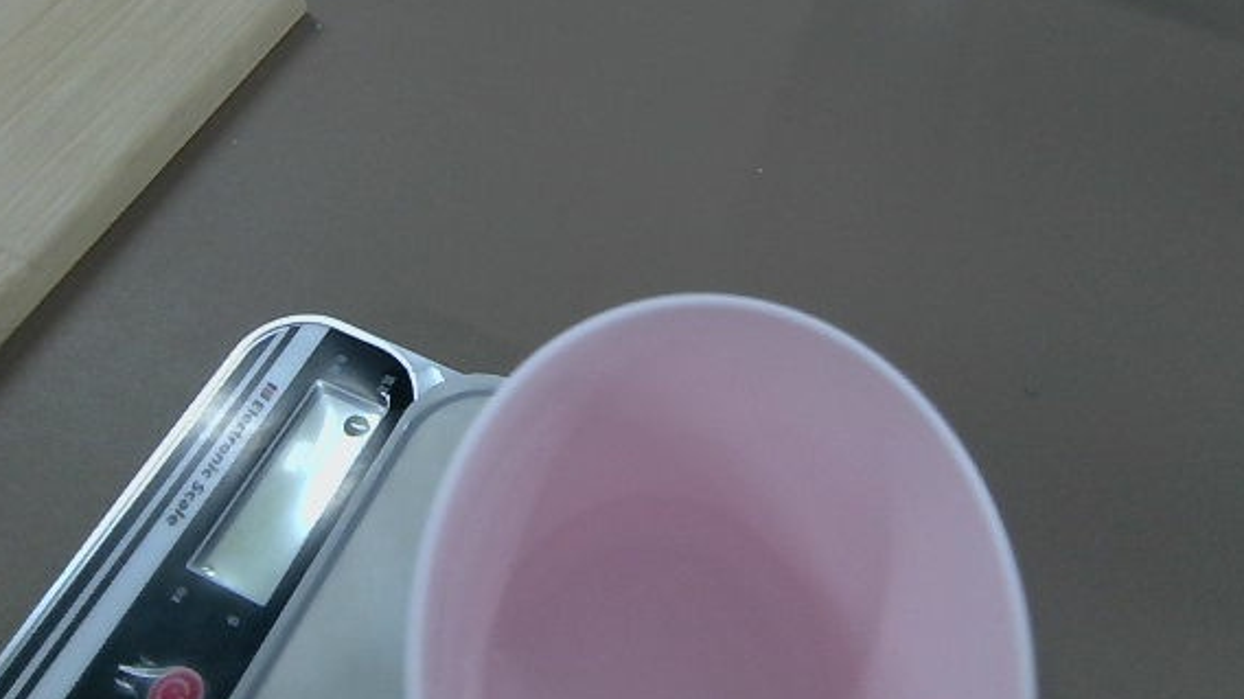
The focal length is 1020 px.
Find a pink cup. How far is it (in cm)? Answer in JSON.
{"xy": [708, 518], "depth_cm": 17.2}
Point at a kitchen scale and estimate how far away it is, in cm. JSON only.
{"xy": [237, 592], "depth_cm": 23.0}
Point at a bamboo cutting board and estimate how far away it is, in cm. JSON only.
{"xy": [75, 33], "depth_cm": 33.6}
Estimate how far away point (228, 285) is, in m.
0.302
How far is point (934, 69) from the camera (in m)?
0.390
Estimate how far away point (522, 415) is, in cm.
14.7
